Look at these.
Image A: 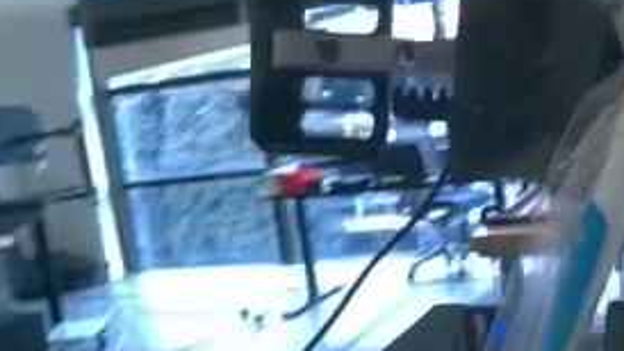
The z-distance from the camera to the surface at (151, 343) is 14.6 feet.
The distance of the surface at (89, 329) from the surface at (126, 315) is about 1.4 feet.
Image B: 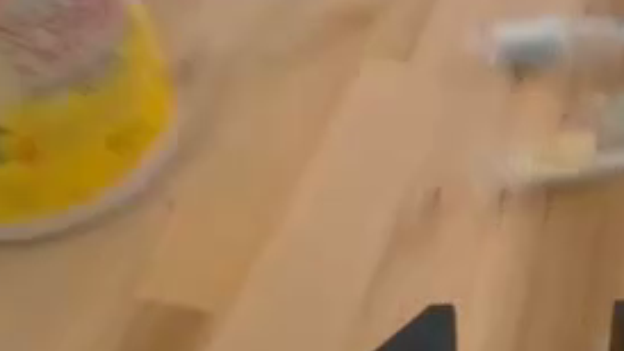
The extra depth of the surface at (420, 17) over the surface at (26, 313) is 0.3 feet.
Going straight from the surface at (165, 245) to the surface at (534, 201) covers 0.5 feet.
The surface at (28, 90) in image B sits 0.9 feet from the camera.
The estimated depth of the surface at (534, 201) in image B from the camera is 0.9 feet.
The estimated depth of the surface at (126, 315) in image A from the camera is 16.7 feet.
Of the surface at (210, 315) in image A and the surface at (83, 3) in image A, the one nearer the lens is the surface at (210, 315) in image A.
